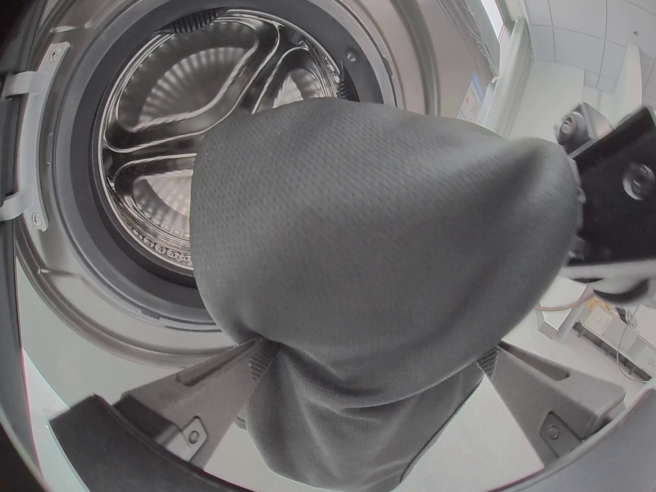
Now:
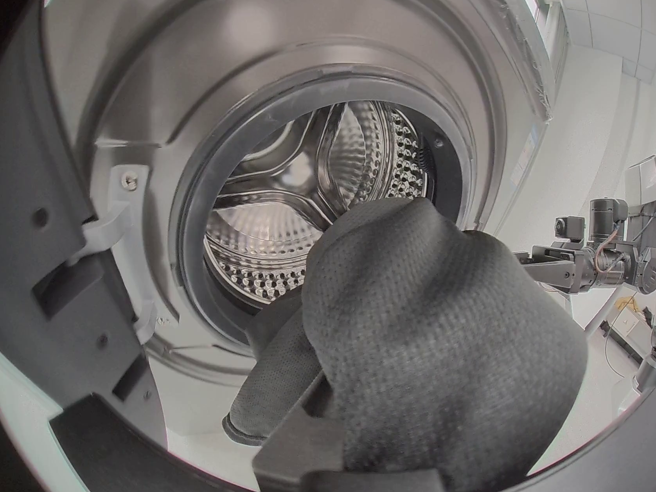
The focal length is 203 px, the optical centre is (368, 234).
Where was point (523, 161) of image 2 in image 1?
[469, 115]
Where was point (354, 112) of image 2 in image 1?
[296, 86]
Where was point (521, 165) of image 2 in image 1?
[466, 117]
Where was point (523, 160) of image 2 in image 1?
[468, 113]
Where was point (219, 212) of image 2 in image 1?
[149, 180]
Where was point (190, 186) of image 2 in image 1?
moved
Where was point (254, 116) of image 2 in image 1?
moved
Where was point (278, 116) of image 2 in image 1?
out of view
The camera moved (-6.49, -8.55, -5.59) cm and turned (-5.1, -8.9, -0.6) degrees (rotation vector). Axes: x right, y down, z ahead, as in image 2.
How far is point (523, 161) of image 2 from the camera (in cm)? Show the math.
Match in image 1: (469, 115)
Lens distortion: too large to triangulate
Depth by eye: about 28.3 cm
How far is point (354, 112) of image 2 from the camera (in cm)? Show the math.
Match in image 1: (296, 86)
Lens distortion: too large to triangulate
Depth by eye: about 41.4 cm
